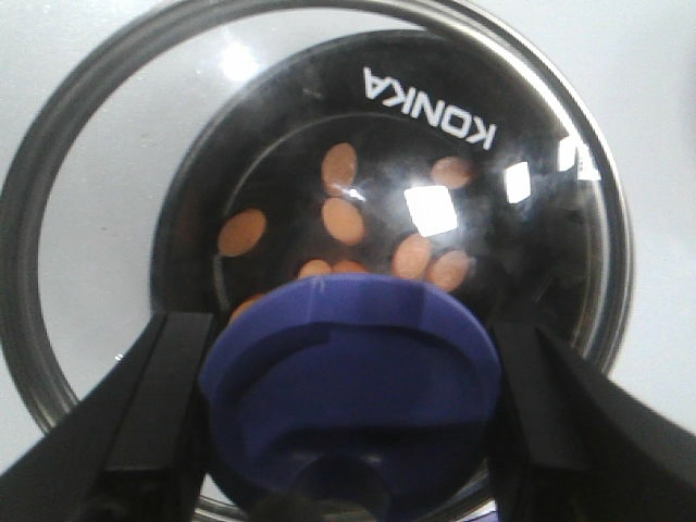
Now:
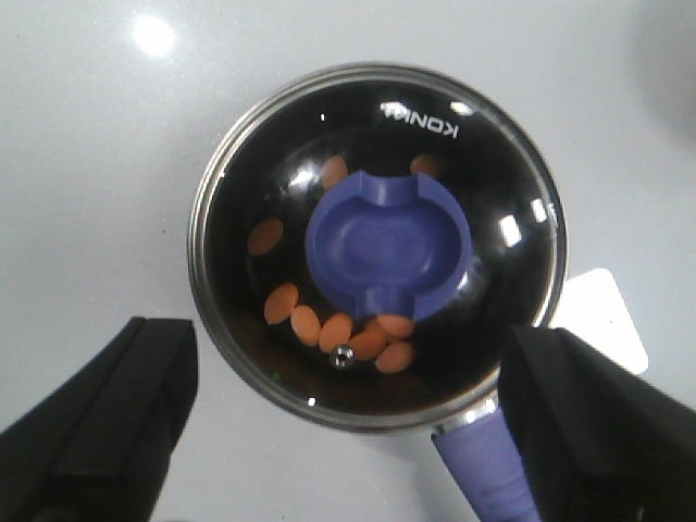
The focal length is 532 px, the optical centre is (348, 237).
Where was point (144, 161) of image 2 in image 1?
[85, 133]
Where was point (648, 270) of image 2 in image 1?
[665, 334]
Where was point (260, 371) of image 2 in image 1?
hidden
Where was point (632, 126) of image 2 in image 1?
[672, 170]
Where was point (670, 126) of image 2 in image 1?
out of view
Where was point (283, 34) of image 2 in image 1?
out of view
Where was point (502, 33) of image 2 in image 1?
[549, 38]
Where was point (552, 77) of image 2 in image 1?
[596, 101]
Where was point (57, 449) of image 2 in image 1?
on the gripper
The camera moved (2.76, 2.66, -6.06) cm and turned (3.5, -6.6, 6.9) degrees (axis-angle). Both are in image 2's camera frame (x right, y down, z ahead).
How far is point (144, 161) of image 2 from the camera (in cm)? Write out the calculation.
Same point in image 1: (85, 133)
Lens distortion: small
With the camera's turn undone = (85, 133) rotated by (-3.5, 6.6, -6.9) degrees = (151, 197)
Shift in y = 197 - 161 = 36 px
Pixels from centre = 197 - 237 = -40 px
Depth = (focal length * move down - pixels from centre * move ahead) / shift = (532 * 2.66 - (-40) * (-6.06)) / 36 = (1415.12 - 242.4) / 36 = 1172.72 / 36 = 32.6 cm
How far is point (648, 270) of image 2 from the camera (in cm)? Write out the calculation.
Same point in image 1: (665, 334)
Lens distortion: small
With the camera's turn undone = (665, 334) rotated by (-3.5, 6.6, -6.9) degrees = (772, 331)
Shift in x = 772 - 648 = 124 px
Pixels from centre = 772 - 348 = 424 px
Depth = (focal length * move right - pixels from centre * move ahead) / shift = (532 * 2.76 - 424 * (-6.06)) / 124 = (1468.32 - (-2569.44)) / 124 = 4037.76 / 124 = 32.6 cm
